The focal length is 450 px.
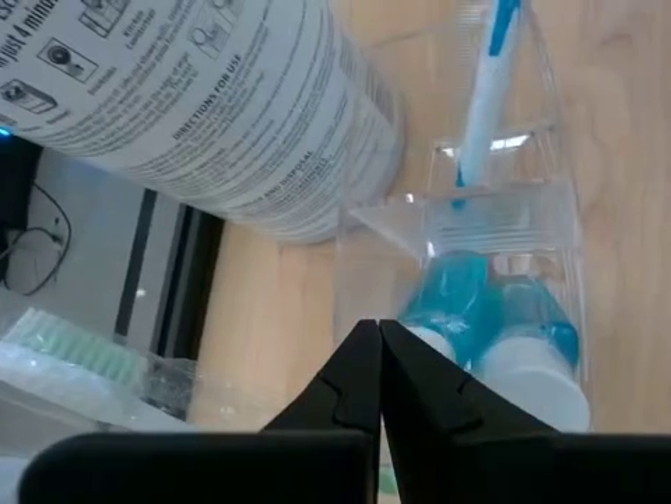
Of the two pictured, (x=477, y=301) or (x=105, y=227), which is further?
(x=105, y=227)

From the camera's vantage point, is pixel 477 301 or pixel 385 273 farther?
pixel 385 273

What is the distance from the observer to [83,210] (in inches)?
70.34

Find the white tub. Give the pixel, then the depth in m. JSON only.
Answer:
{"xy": [162, 97], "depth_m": 0.120}

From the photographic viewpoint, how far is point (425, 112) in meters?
0.228

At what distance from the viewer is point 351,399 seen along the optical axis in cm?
6.7

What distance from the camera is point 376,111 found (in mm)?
196

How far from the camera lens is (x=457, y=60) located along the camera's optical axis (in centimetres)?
22.6

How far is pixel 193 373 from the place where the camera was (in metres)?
0.262

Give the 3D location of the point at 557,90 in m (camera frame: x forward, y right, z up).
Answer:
(0.200, 0.098, 0.072)

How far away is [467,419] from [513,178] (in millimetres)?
163

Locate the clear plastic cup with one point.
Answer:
(470, 223)

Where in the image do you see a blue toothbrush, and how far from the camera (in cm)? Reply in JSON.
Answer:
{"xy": [492, 84], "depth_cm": 13.8}

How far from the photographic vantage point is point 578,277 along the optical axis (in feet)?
0.594

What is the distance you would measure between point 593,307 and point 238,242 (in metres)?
0.185

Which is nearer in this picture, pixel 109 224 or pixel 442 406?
pixel 442 406

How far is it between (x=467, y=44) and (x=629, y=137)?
0.089 meters

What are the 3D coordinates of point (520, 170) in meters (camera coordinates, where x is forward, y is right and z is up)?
(0.201, 0.082, 0.036)

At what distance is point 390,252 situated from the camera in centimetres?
22.2

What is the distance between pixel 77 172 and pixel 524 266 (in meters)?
2.048
